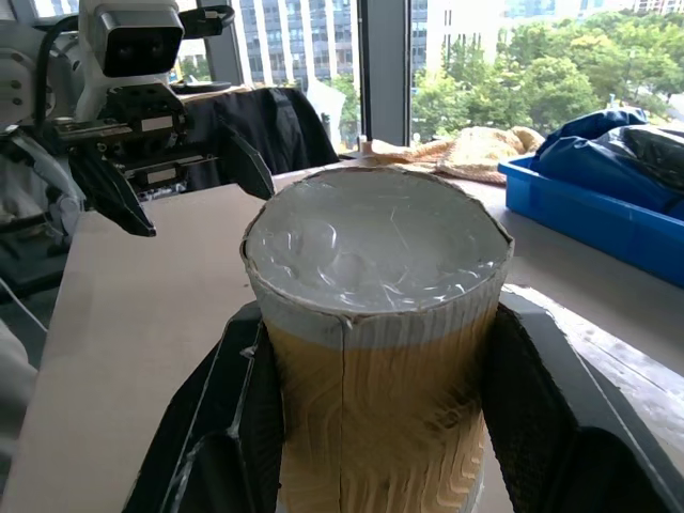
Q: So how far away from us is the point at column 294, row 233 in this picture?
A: approximately 3.3 inches
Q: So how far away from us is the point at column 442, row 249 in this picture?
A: approximately 3.2 inches
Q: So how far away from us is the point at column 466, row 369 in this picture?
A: approximately 3.0 inches
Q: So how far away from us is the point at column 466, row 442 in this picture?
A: approximately 3.4 inches
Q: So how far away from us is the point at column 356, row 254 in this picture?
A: approximately 3.1 inches
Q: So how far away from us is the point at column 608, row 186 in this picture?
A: approximately 15.9 inches
